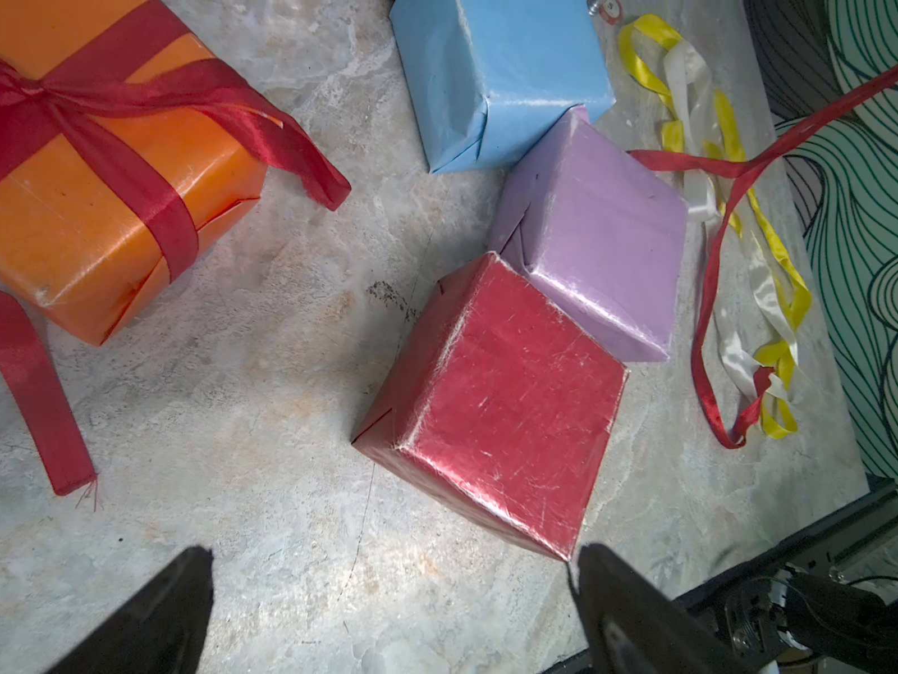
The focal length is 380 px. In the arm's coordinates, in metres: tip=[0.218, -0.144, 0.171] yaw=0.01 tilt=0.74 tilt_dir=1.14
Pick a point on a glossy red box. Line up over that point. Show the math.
Glossy red box: pixel (489, 419)
Where the gripper would land: (303, 473)
Gap right in the picture ≈ 0.093 m
Gap up in the picture ≈ 0.032 m
Picture right, in the arm's axes = (cos(yaw), sin(yaw)) = (cos(0.01), sin(0.01)) = (1.000, 0.010)
Picture up, in the arm's axes = (-sin(yaw), cos(yaw)) = (-0.010, 1.000)
Move = gap right × picture right + gap up × picture up = 0.093 × (1.000, 0.010) + 0.032 × (-0.010, 1.000) = (0.093, 0.033) m
Goal = tip + move = (0.218, -0.144) + (0.093, 0.033) = (0.311, -0.111) m
Length of the move = √(0.093² + 0.033²) = 0.099 m
Lined up to begin with (within 0.02 m)? 0.099 ≥ 0.02, so no
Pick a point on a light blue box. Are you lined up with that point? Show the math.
Light blue box: pixel (504, 62)
Where the gripper would land: (303, 473)
Gap right in the picture ≈ 0.114 m
Gap up in the picture ≈ 0.257 m
Picture right, in the arm's axes = (cos(yaw), sin(yaw)) = (cos(0.01), sin(0.01)) = (1.000, 0.010)
Picture up, in the arm's axes = (-sin(yaw), cos(yaw)) = (-0.010, 1.000)
Move = gap right × picture right + gap up × picture up = 0.114 × (1.000, 0.010) + 0.257 × (-0.010, 1.000) = (0.111, 0.258) m
Goal = tip + move = (0.218, -0.144) + (0.111, 0.258) = (0.329, 0.114) m
Length of the move = √(0.111² + 0.258²) = 0.281 m
Lined up (within 0.02 m)? 0.281 ≥ 0.02, so no
